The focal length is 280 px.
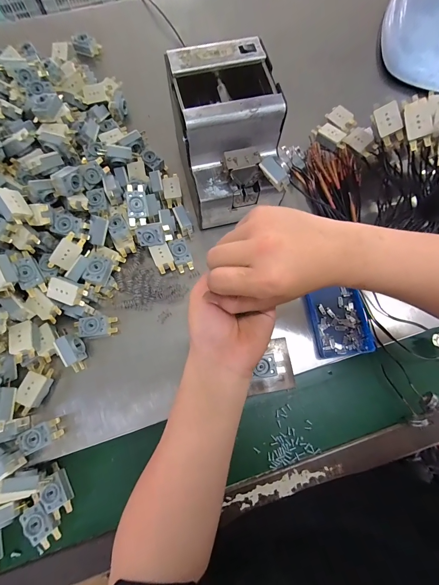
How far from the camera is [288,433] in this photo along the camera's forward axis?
0.38 meters

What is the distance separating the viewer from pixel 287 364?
0.35 m

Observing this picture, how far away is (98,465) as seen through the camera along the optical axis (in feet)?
1.17

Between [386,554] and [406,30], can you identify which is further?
[406,30]

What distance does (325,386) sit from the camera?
0.40 m

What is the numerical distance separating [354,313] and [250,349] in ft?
0.72

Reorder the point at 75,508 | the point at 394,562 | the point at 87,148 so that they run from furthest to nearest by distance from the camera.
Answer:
1. the point at 87,148
2. the point at 75,508
3. the point at 394,562

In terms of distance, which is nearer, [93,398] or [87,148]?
[93,398]

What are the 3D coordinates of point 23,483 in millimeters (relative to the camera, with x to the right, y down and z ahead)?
(-223, 218, 319)

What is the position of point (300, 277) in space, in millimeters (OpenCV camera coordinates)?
(60, -11, 207)

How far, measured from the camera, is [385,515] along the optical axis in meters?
0.29

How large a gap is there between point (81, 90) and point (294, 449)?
25.49 inches

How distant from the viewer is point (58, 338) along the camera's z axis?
0.35 meters

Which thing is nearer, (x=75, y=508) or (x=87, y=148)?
(x=75, y=508)

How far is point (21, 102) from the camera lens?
1.397 ft

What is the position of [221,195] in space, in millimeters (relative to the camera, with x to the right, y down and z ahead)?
(3, -127, 368)

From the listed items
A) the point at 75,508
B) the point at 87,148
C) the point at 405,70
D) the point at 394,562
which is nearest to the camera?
the point at 394,562

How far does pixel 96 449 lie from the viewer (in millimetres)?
355

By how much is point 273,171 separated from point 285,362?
237mm

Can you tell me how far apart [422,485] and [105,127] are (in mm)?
650

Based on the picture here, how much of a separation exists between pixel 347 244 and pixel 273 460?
0.29 metres

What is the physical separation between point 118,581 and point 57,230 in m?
0.38

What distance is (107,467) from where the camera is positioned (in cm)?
36.0
